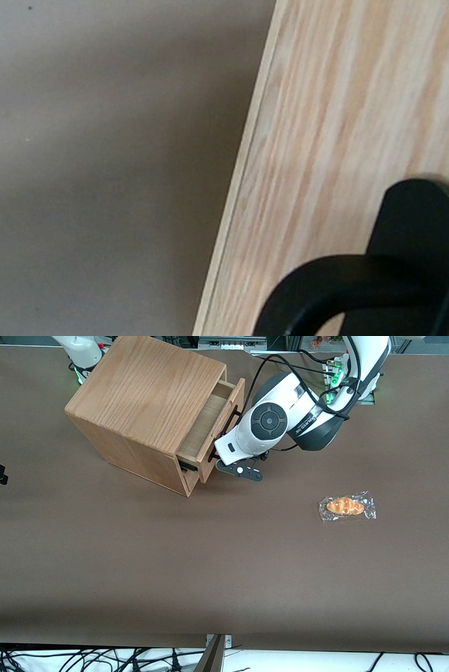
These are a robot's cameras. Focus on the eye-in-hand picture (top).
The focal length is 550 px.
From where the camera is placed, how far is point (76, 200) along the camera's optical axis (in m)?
0.358

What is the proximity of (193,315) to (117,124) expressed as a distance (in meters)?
0.168

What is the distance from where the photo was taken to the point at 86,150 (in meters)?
0.348

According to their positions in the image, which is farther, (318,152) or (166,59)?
(166,59)

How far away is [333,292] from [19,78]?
9.69 inches

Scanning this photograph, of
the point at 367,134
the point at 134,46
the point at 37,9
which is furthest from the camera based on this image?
the point at 134,46

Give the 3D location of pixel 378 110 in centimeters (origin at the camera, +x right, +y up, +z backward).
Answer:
(5.3, 2.0, -20.5)

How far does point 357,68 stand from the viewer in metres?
0.233

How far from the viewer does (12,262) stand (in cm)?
35.7

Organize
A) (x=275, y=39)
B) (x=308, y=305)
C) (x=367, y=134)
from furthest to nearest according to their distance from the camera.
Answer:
(x=275, y=39), (x=367, y=134), (x=308, y=305)

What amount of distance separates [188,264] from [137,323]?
0.061 meters

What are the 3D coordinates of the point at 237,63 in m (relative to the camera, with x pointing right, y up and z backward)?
(0.007, 0.068, -0.366)

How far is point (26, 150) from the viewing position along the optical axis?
334 millimetres

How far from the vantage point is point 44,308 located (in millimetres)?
379

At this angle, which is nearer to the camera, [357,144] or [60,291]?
[357,144]

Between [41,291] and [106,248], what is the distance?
55 millimetres

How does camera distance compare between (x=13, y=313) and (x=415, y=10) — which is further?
(x=13, y=313)

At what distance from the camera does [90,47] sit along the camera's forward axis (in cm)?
32.7

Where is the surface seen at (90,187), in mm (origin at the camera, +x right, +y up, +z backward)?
(-89, -13, -359)

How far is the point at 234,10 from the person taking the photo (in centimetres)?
35.2

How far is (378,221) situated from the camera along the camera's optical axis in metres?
0.164

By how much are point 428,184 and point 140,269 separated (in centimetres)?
27.9

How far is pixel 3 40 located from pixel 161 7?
0.316 feet
